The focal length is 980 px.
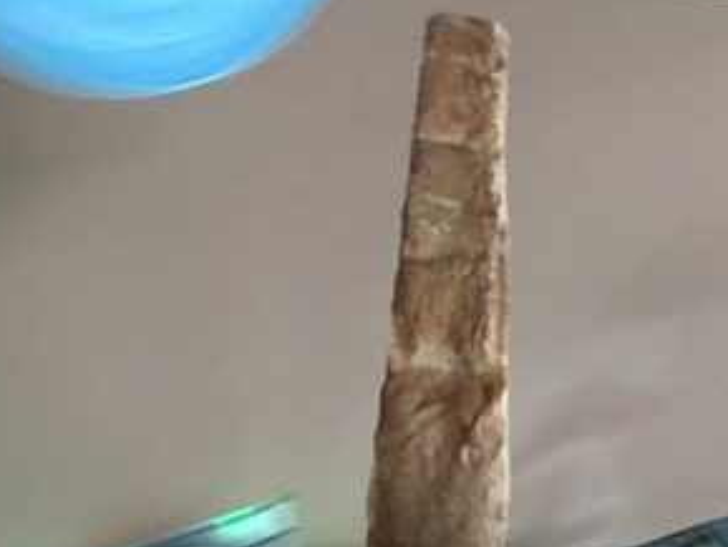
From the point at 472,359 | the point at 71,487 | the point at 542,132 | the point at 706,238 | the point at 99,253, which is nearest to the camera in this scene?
the point at 472,359

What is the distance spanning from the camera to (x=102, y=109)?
52.8 centimetres

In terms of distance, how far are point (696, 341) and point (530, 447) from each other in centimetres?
17.0

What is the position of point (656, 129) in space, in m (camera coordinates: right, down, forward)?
(0.205, -0.101, 0.662)

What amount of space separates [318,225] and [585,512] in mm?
453

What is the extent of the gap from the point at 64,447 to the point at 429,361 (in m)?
0.563

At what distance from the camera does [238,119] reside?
55.7cm

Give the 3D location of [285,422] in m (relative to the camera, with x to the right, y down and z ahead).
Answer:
(-0.053, 0.104, 0.705)

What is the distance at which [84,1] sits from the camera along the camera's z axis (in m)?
0.487

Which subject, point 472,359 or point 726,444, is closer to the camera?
point 472,359

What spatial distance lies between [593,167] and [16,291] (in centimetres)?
37.1

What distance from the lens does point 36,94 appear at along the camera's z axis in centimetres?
51.4

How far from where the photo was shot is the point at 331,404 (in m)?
0.710

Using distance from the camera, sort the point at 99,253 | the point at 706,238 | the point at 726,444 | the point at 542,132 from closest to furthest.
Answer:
1. the point at 99,253
2. the point at 542,132
3. the point at 706,238
4. the point at 726,444

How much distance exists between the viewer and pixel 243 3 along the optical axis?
50.8 cm

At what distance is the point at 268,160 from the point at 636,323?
354 millimetres

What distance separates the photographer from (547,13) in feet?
1.904

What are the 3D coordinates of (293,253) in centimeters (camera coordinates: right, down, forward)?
(-4.2, -1.3, 62.1)

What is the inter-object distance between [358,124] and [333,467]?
287mm

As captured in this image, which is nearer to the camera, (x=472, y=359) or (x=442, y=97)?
(x=472, y=359)

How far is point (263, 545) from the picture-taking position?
2.524 ft

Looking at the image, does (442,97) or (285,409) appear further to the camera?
(285,409)

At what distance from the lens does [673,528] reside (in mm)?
982
